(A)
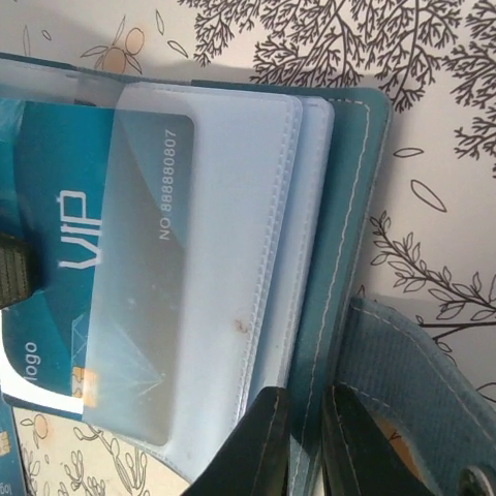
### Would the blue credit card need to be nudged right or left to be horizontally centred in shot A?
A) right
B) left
A)

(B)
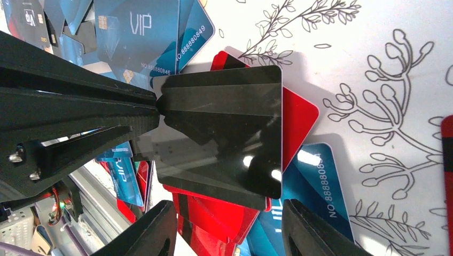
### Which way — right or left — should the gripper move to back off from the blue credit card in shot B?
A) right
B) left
A)

